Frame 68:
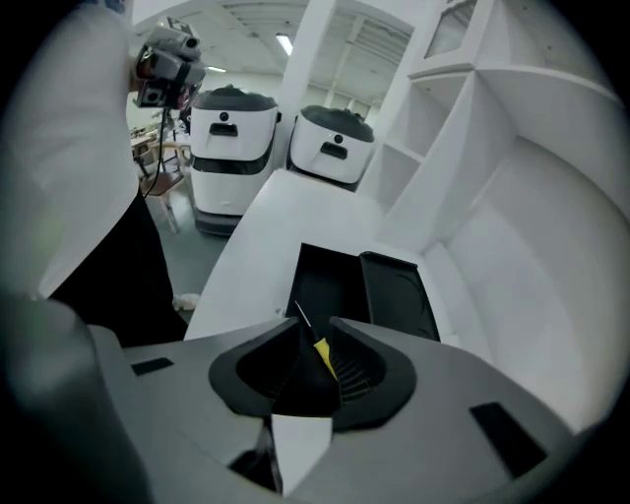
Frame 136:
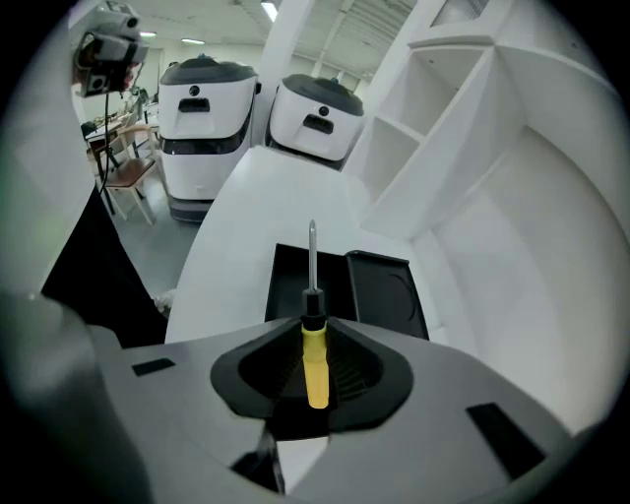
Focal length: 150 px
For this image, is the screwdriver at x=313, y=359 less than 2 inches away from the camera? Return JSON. {"value": false}
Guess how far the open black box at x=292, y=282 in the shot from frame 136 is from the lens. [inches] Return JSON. {"value_in": 9.2}
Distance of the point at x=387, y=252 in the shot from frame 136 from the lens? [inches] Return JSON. {"value_in": 14.4}
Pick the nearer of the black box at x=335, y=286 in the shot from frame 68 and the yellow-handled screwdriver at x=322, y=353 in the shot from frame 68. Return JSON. {"value": "yellow-handled screwdriver"}
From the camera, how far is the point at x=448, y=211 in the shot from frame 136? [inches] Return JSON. {"value_in": 13.1}
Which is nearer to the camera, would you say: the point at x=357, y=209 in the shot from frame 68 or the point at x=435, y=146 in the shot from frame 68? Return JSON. {"value": "point at x=435, y=146 in the shot from frame 68"}
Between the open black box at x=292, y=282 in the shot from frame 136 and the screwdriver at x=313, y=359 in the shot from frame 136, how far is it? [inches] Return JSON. {"value_in": 5.6}
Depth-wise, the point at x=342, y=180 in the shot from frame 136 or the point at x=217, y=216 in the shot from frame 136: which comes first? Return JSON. {"value": "point at x=217, y=216 in the shot from frame 136"}
